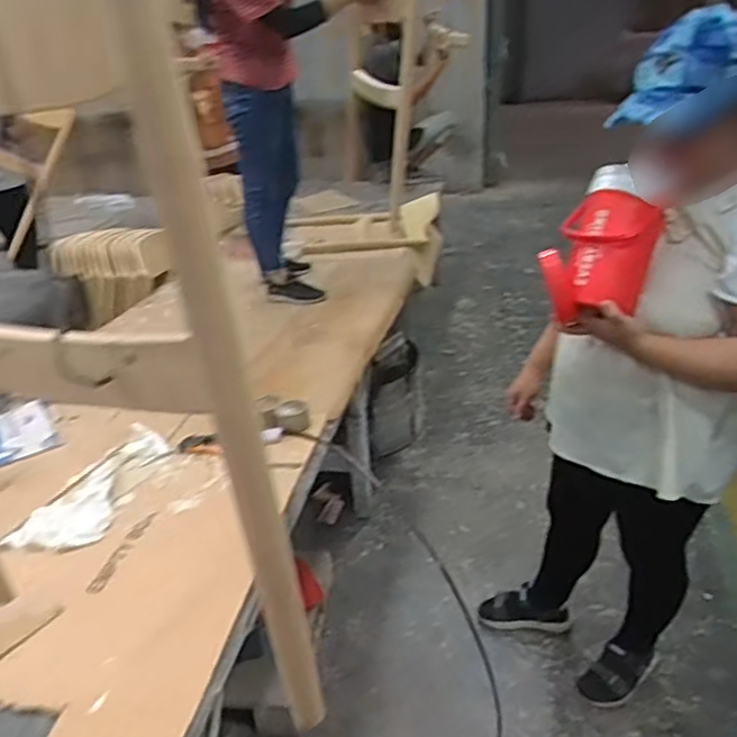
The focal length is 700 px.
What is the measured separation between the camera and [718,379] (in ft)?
3.813

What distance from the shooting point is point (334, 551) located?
2320mm

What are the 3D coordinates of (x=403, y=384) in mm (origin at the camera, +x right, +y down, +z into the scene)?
(138, 63, 2711)

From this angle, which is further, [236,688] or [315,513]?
[315,513]

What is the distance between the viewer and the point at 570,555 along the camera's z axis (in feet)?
5.669

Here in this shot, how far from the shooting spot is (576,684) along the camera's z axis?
1.709 meters

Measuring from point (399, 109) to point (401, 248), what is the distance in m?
0.802

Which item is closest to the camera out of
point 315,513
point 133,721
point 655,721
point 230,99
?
point 133,721

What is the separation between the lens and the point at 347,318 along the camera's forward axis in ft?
7.033

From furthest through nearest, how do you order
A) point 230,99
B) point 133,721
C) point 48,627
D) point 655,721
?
point 230,99
point 655,721
point 48,627
point 133,721

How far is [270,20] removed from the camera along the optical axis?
2018 mm

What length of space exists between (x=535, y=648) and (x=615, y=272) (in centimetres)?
106.4

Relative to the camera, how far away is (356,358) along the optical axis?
212.6 centimetres

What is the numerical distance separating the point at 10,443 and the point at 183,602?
825mm

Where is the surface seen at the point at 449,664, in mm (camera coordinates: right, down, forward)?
(210, 763, 1796)

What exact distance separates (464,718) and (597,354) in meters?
0.973

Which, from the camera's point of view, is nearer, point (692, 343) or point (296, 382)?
point (692, 343)

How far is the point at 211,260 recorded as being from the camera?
0.482 metres

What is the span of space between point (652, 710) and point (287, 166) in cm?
190.7

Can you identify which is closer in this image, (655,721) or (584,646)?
(655,721)

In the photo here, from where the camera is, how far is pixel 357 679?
1801mm

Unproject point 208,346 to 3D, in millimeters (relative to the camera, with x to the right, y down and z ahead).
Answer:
(-117, -16, 509)

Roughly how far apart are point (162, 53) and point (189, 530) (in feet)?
3.679
